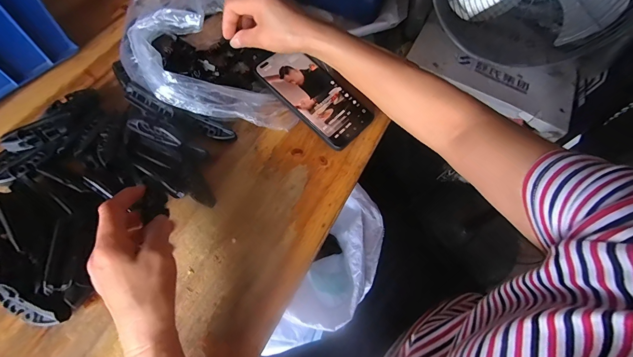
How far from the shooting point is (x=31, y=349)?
29.2cm

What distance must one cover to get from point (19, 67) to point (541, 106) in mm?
1029

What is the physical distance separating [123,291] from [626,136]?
114.6 centimetres

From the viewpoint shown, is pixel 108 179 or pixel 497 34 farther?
pixel 497 34

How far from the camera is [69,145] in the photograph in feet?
1.202

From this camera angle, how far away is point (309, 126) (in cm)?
40.9

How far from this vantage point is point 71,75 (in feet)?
1.418

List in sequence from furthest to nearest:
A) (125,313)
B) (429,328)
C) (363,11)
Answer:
(363,11), (429,328), (125,313)

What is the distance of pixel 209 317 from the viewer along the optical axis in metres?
0.315

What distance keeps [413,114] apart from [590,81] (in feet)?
2.487

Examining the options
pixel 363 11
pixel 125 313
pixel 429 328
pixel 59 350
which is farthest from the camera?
pixel 363 11

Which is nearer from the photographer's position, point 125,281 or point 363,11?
point 125,281

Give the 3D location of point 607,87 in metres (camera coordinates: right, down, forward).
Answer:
(0.687, -0.216, 0.739)

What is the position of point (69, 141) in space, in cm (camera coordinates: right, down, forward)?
(-29.1, -4.3, 36.9)

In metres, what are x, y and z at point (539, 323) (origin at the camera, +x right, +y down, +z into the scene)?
(0.154, 0.100, 0.216)

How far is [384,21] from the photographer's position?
80.3 cm

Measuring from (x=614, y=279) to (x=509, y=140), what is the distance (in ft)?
0.494

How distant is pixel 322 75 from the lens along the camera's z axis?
0.439m

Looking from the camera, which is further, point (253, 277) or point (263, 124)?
point (263, 124)

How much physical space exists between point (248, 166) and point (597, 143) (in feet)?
3.104

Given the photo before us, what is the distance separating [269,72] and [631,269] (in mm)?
398

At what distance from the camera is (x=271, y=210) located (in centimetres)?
36.8

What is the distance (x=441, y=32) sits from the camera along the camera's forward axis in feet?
2.807
